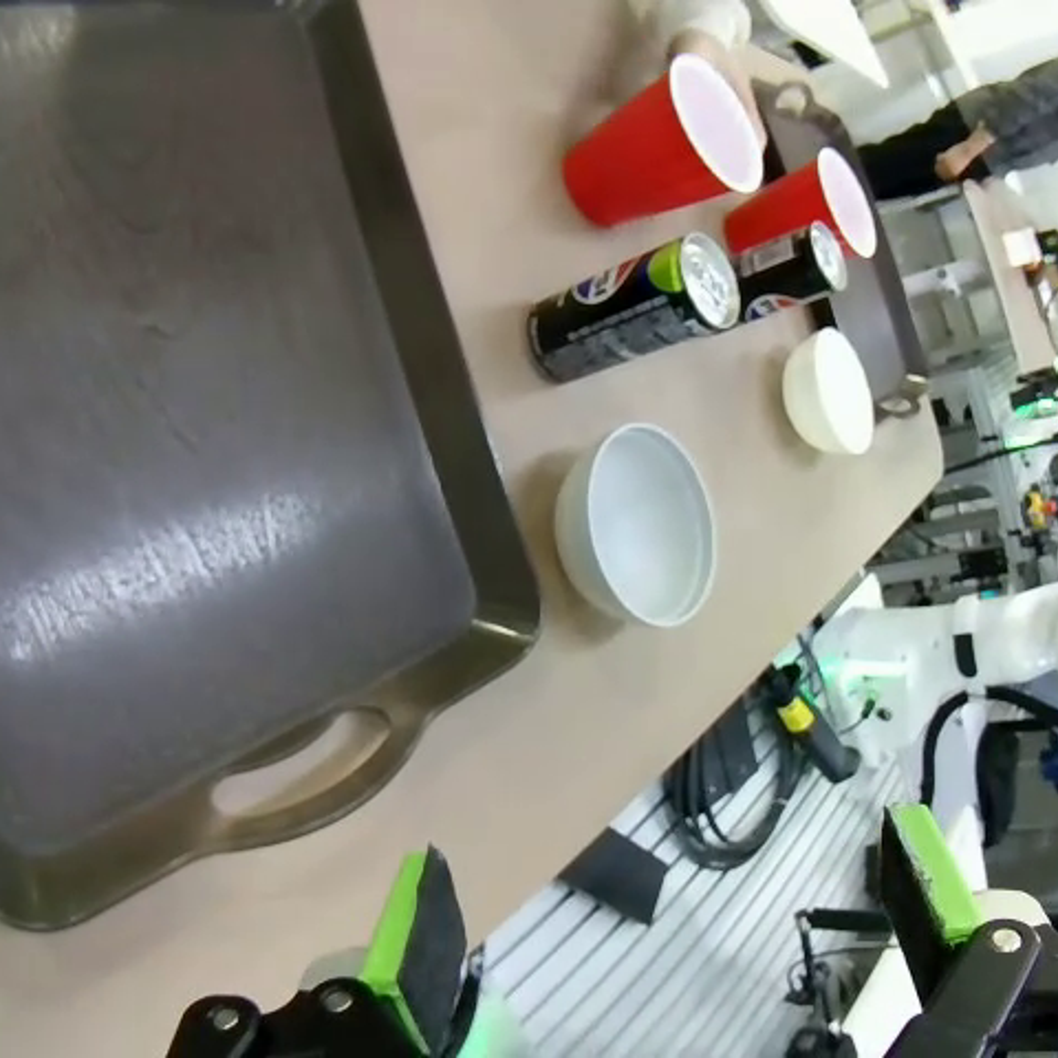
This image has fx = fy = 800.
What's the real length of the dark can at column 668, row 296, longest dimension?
12 cm

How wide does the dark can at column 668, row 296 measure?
5 cm

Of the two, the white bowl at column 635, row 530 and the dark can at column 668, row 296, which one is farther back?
the white bowl

